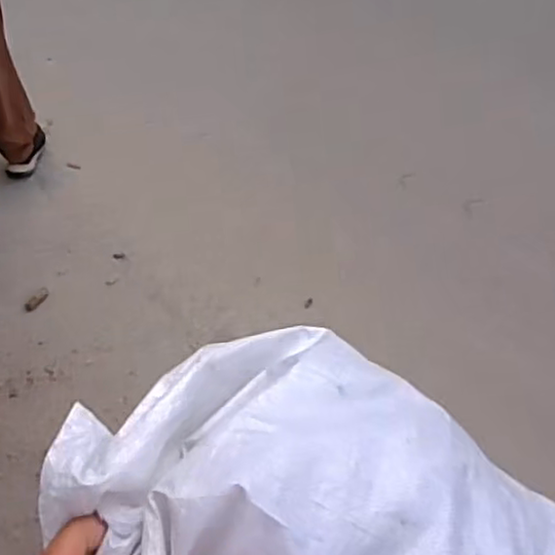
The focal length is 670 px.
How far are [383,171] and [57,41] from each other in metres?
1.287

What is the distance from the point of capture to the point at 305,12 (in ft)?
8.428

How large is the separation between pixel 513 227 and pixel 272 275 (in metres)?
0.918

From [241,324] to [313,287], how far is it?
24.1 centimetres

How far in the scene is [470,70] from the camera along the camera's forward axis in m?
2.434

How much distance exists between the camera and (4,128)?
172.6 centimetres

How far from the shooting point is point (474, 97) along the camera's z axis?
2.356m

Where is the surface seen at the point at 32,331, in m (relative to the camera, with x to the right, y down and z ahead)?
(-0.619, 0.136, 1.614)

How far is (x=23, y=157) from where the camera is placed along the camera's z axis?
189.0 centimetres

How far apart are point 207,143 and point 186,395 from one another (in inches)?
69.53

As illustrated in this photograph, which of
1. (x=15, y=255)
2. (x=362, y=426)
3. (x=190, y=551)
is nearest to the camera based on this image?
(x=190, y=551)

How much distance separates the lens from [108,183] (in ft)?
6.503

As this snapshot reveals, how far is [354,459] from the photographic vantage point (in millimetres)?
482

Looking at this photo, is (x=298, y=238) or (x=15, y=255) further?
(x=298, y=238)

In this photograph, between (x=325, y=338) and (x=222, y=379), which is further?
(x=325, y=338)

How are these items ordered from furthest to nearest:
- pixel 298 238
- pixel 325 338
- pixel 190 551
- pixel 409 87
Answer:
1. pixel 409 87
2. pixel 298 238
3. pixel 325 338
4. pixel 190 551

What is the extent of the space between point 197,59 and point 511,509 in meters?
2.181

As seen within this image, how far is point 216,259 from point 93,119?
72.6 centimetres

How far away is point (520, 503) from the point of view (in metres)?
0.545

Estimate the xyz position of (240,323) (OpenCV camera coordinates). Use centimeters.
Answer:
(-10.6, 11.0, 170.4)

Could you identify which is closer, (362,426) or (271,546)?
(271,546)

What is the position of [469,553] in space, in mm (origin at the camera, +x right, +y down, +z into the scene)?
(116, 174, 482)

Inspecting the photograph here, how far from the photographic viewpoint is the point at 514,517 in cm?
53.0
